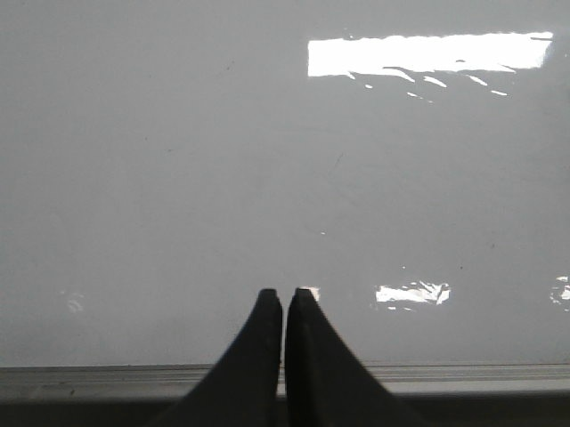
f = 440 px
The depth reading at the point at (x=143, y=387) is 240 mm.
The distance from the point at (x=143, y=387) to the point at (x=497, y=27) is 329 mm.
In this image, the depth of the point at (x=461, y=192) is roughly 281 mm.
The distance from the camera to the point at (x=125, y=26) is 310 mm.
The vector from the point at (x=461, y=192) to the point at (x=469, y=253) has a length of 39 mm.
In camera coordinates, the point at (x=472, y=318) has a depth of 261 mm.
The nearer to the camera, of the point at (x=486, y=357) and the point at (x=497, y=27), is the point at (x=486, y=357).
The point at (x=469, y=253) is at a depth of 271 mm.
